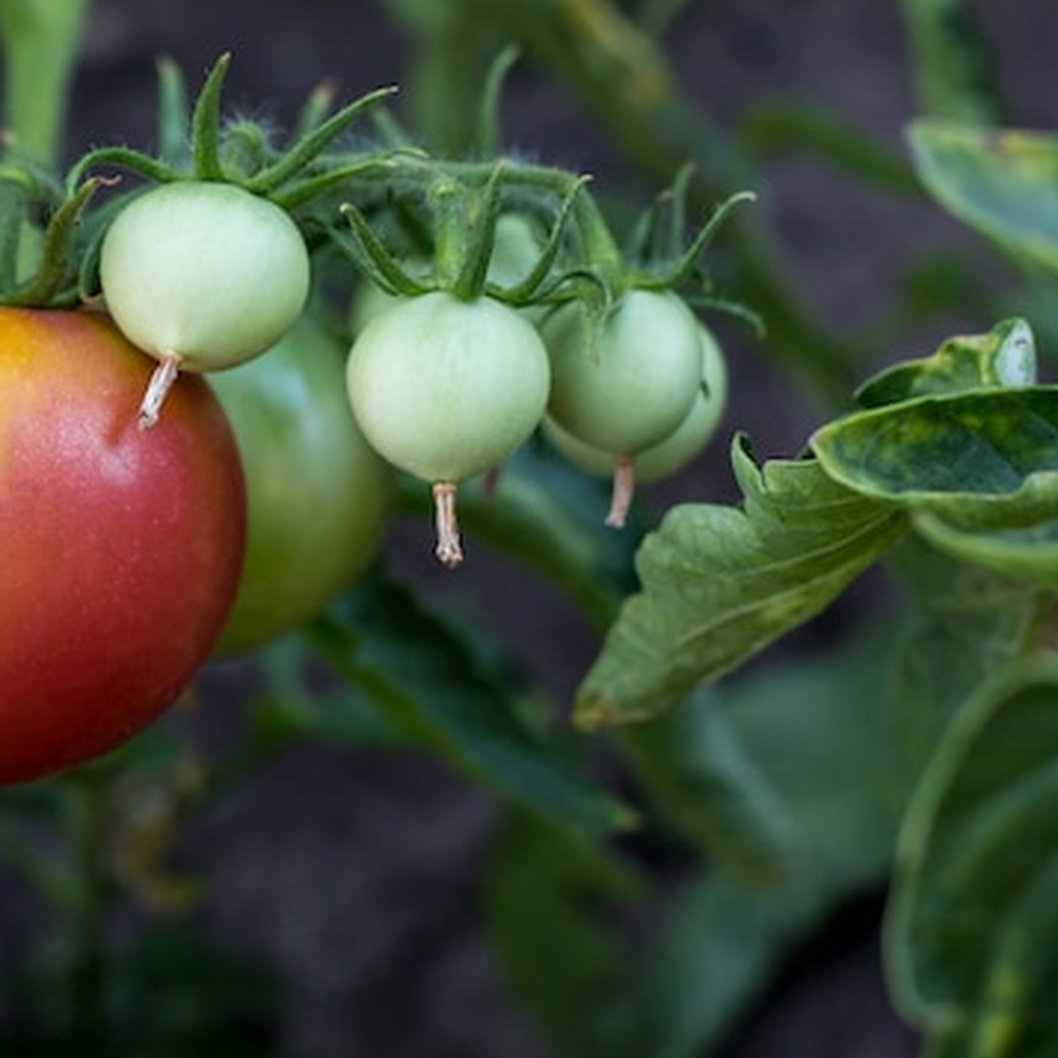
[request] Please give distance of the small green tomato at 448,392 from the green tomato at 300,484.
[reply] 5.6 cm
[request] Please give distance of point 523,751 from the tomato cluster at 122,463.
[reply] 13.7 cm
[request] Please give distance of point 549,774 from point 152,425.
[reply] 13.9 cm
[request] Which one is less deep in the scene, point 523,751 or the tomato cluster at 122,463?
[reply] the tomato cluster at 122,463
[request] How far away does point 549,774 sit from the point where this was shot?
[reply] 52.5 cm
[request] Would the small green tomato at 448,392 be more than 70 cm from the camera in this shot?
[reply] no
